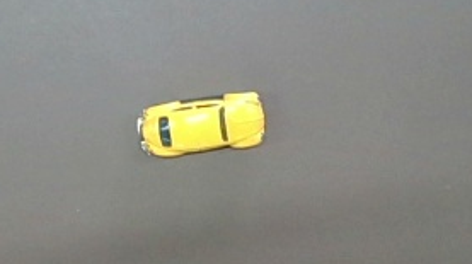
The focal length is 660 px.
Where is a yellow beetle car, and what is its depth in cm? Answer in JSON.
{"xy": [217, 121], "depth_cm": 56.0}
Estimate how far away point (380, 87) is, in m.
0.585
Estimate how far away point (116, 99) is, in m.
0.584
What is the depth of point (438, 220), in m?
0.603
